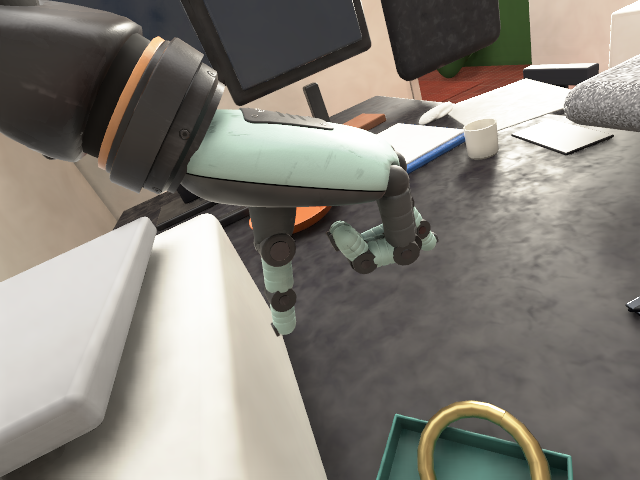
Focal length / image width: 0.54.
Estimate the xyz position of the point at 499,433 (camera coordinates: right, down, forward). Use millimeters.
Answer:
(209, 226, 412)

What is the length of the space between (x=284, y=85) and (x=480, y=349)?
50.35 inches

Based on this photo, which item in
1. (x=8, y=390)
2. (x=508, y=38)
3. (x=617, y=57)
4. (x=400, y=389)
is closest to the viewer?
(x=8, y=390)

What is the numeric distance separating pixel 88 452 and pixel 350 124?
5.240ft

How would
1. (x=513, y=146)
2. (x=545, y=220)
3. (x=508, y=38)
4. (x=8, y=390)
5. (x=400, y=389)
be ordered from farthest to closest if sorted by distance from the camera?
1. (x=508, y=38)
2. (x=513, y=146)
3. (x=545, y=220)
4. (x=400, y=389)
5. (x=8, y=390)

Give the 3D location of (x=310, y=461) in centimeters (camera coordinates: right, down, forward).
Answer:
(-1.0, 23.6, 37.6)

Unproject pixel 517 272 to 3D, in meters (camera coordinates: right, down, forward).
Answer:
(0.337, 0.055, 0.603)

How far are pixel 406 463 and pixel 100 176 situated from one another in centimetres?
331.8

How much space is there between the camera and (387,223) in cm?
16.7

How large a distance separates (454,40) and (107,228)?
9.250ft

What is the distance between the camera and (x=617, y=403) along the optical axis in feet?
1.30

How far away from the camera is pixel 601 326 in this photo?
1.556 ft

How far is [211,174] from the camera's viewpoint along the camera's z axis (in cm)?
13.9

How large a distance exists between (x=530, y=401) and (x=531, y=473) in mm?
108

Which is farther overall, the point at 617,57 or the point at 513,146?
the point at 617,57

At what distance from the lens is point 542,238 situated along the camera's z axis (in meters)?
0.65

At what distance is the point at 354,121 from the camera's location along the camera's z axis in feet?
5.47

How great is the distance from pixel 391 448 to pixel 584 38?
4064 mm

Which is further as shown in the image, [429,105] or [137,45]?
[429,105]

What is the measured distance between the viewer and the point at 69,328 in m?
0.28

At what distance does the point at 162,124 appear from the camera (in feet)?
0.41

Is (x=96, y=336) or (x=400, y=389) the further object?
(x=400, y=389)

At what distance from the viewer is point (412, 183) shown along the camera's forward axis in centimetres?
101.2
